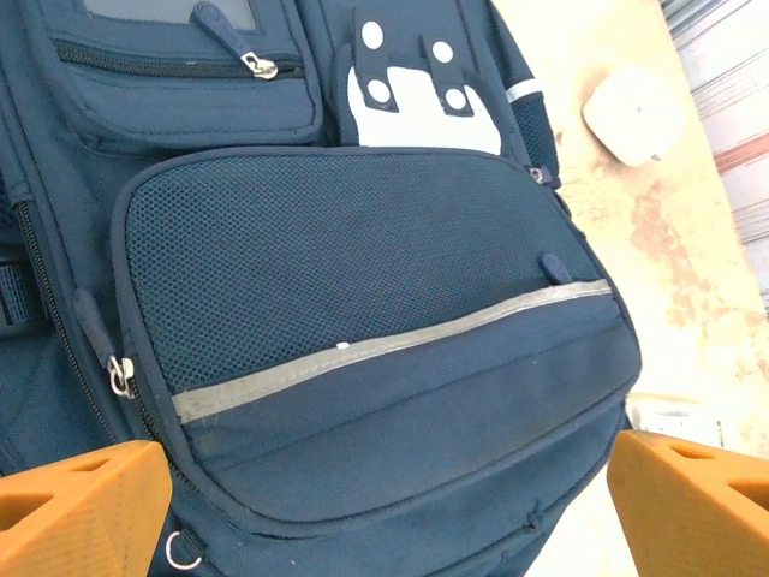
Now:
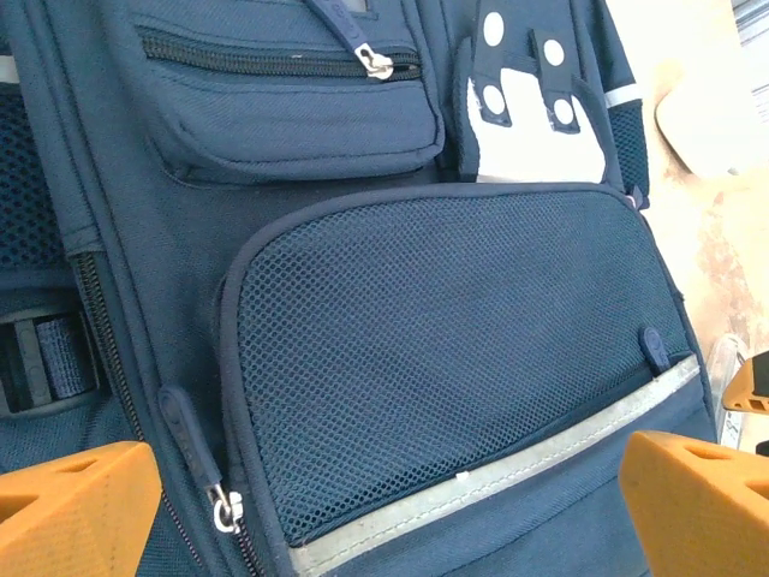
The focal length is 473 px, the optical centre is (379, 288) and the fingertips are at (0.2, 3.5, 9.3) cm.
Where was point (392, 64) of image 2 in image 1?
[276, 66]
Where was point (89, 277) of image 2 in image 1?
[24, 220]
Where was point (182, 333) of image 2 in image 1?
[94, 257]
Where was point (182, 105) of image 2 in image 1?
[87, 91]
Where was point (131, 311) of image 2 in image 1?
[54, 240]
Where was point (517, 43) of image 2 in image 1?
[405, 47]
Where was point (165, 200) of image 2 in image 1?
[81, 164]
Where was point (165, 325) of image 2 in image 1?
[80, 249]
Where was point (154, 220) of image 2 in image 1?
[73, 177]
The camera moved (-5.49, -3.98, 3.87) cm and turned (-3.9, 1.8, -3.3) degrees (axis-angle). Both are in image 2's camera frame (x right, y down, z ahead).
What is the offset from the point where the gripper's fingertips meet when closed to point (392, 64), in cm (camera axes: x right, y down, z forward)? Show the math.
In image 1: (276, 66)
Lens distortion: small
Without the rotation = (276, 66) rotated by (3.9, -1.8, 3.3) degrees = (271, 17)
Parallax in x = 271 − 392 = -121 px
Pixels from centre = 271 − 379 = -108 px
Depth = (focal length × move right − pixels from centre × move ahead) / parallax = (473 × (-5.49) − (-108) × 3.87) / (-121) = (-2596.77 − (-417.96)) / (-121) = -2178.81 / (-121) = 18.0 cm
Right of the camera = (x − centre x) × depth / focal length = (392 − 379) × 18.0 / 473 = 0.5 cm
Down from the camera = (y − centre y) × depth / focal length = (64 − 288) × 18.0 / 473 = -8.5 cm
Offset = (right, down, depth) − fingertips = (0.5, -8.5, 18.0) − (0.2, 3.5, 9.3) = (0.3, -12.0, 8.7) cm
Between the fingers? no
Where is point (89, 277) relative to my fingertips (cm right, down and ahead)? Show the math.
In image 1: (24, 220)
Lens distortion: small
Without the rotation = (24, 220) rotated by (3.9, -1.8, 3.3) degrees = (1, 163)
Parallax in y = 163 − 277 = -114 px
Pixels from centre = 163 − 288 = -125 px
Depth = (focal length × move down − pixels from centre × move ahead) / parallax = (473 × (-3.98) − (-125) × 3.87) / (-114) = (-1882.54 − (-483.75)) / (-114) = -1398.79 / (-114) = 12.3 cm
Right of the camera = (x − centre x) × depth / focal length = (89 − 379) × 12.3 / 473 = -7.5 cm
Down from the camera = (y − centre y) × depth / focal length = (277 − 288) × 12.3 / 473 = -0.3 cm
Offset = (right, down, depth) − fingertips = (-7.5, -0.3, 12.3) − (0.2, 3.5, 9.3) = (-7.7, -3.8, 3.0) cm
Between the fingers? no
